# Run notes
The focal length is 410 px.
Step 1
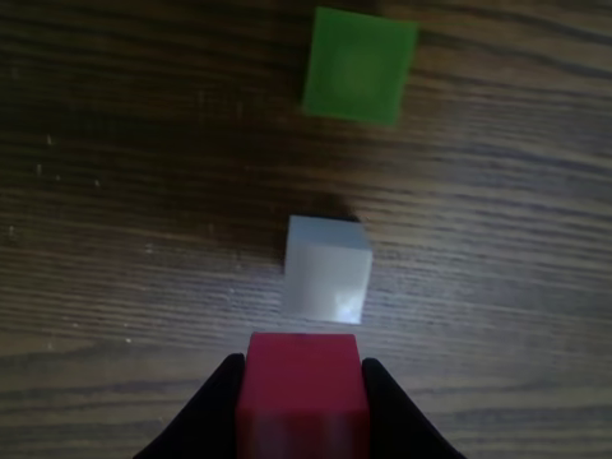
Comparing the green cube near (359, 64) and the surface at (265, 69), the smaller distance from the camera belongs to the green cube near (359, 64).
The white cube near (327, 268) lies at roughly 12.4 centimeters from the camera.
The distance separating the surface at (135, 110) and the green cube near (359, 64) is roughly 7.6 centimeters.
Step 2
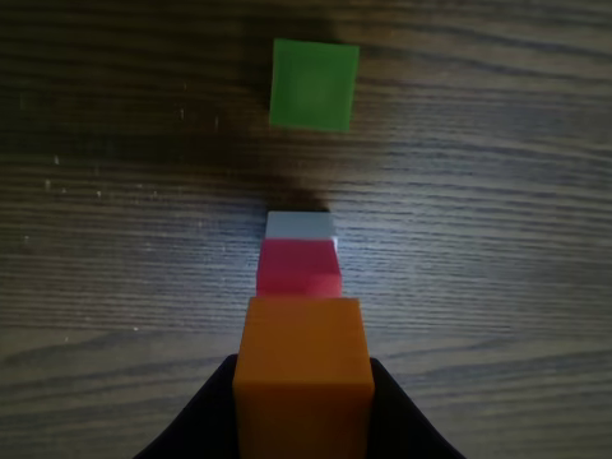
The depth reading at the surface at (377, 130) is 16.0 centimeters.
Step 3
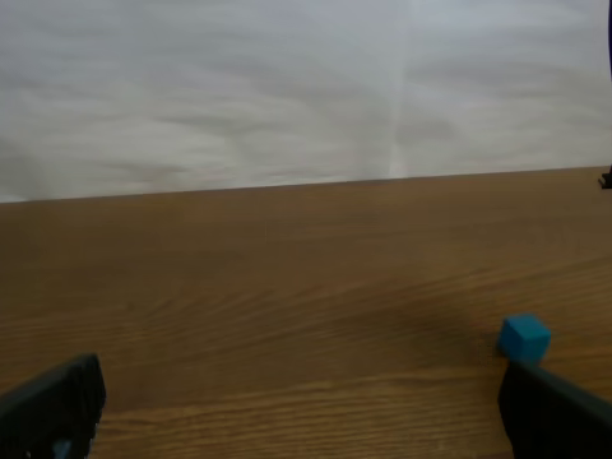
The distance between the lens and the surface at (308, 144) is 64.1 centimeters.
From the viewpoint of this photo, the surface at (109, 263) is 46.7 centimeters away.
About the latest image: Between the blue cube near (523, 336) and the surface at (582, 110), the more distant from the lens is the surface at (582, 110).
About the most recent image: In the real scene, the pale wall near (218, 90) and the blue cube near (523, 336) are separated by 47.9 centimeters, point to point.
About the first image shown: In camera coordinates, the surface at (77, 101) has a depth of 13.4 centimeters.
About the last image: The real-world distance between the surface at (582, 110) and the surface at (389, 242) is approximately 45.7 centimeters.
